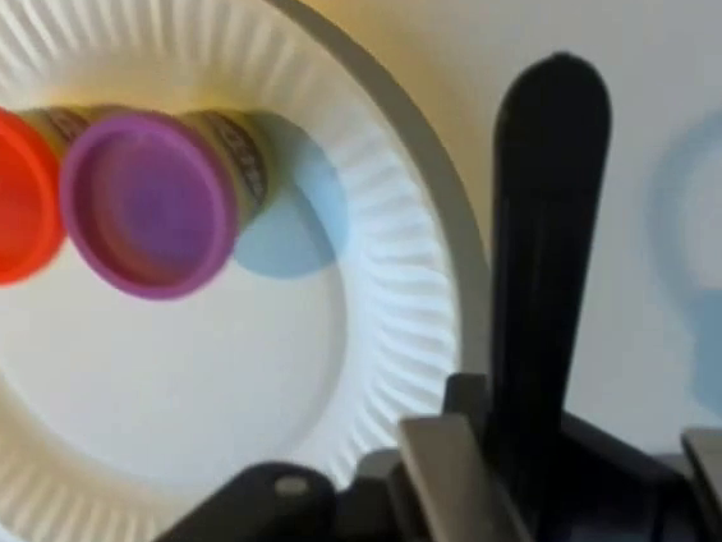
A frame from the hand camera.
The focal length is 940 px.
**Question:** How far away from the viewer does the spot at pixel (240,269) sit? Roughly is fine. Reply in plain English.
**Answer:** Approximately 31 cm.

**Question:** How far away from the viewer does the spot at pixel (720,21) sit? Roughly is fine. Reply in plain English.
**Answer:** Approximately 25 cm.

**Question:** How far away from the viewer does the spot at pixel (279,326) sit? Roughly is fine. Reply in plain English.
**Answer:** Approximately 31 cm.

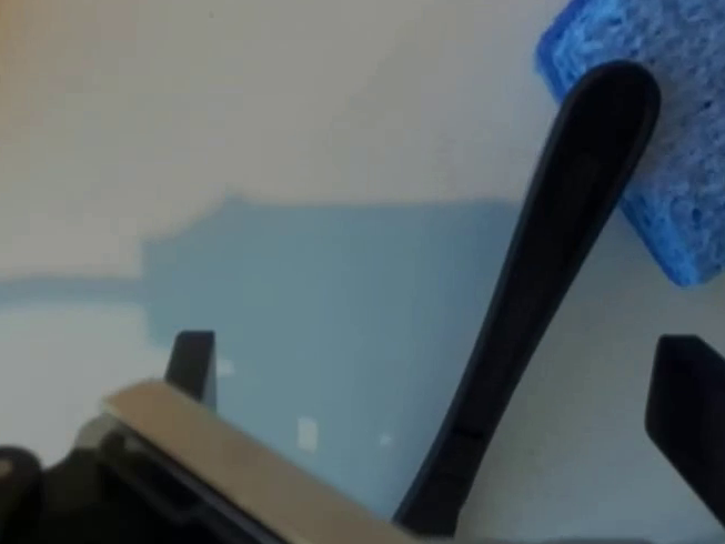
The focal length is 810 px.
**Question:** How far away from the viewer does the spot at pixel (240,228) sit? Roughly is fine. Reply in plain English.
**Answer:** Approximately 19 cm.

**Question:** How far away from the viewer does the spot at pixel (575,298) sit? Roughly is fine. Reply in plain English.
**Answer:** Approximately 20 cm.

**Question:** How far away from the viewer does the spot at pixel (167,439) sit? Roughly is fine. Reply in plain English.
**Answer:** Approximately 10 cm.

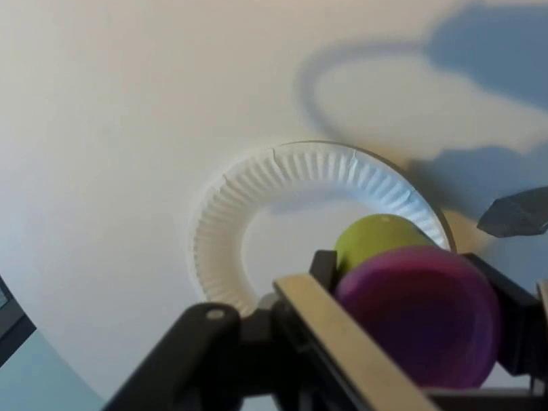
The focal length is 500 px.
**Question:** How far away from the viewer does the spot at pixel (160,157) sit? Roughly is fine. Reply in plain English.
**Answer:** Approximately 41 cm.

**Question:** How far away from the viewer does the spot at pixel (21,272) sit? Roughly is fine. Reply in plain English.
**Answer:** Approximately 52 cm.

**Question:** How far away from the viewer does the spot at pixel (492,26) sit? Roughly is fine. Reply in plain English.
**Answer:** Approximately 31 cm.

